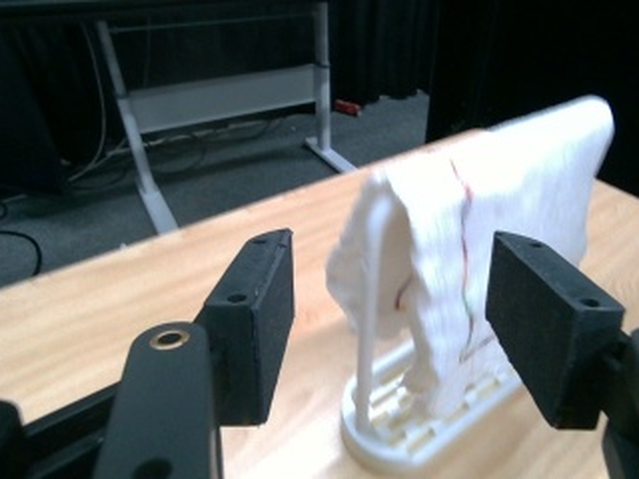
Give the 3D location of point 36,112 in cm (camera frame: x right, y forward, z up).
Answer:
(-79.3, 127.1, 35.7)

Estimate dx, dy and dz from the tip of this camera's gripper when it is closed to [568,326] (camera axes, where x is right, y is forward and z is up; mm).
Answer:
(23, -45, -7)

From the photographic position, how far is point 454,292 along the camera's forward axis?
0.568ft

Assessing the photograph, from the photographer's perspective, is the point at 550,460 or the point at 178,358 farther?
the point at 550,460

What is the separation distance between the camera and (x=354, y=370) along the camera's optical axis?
0.319 meters

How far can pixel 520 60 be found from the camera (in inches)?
53.42

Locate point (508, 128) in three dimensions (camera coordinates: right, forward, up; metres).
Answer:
(0.083, 0.186, 0.049)

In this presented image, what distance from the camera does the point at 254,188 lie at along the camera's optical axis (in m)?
1.683

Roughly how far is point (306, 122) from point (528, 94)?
1.117m

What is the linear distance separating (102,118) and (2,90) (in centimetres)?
46.8

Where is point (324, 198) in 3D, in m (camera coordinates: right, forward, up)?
(0.006, 0.499, 0.047)

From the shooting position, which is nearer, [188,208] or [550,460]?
[550,460]

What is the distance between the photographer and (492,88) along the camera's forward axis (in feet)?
4.620

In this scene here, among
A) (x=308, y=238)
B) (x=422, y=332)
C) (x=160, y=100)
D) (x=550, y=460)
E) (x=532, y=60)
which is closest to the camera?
(x=422, y=332)

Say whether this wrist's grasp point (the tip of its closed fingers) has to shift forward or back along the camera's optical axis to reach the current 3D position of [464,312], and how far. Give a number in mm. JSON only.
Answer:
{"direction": "forward", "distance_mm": 67}

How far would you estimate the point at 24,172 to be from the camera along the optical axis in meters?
1.410

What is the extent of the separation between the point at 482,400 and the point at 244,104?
1.565 metres

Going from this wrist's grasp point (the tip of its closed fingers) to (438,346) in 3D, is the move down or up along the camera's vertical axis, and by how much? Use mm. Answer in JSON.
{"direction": "down", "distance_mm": 37}

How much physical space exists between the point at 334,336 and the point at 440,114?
135.1 centimetres

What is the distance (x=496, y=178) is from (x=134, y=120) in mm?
1514

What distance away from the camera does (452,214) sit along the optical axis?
16.1 cm

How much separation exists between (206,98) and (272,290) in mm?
1636

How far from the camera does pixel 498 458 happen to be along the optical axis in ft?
0.868

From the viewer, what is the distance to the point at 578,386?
69 mm

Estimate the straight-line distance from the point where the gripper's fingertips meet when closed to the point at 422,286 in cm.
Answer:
6.0

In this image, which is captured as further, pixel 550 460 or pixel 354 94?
pixel 354 94

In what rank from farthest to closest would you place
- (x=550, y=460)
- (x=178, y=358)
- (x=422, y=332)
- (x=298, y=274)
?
(x=298, y=274), (x=550, y=460), (x=422, y=332), (x=178, y=358)
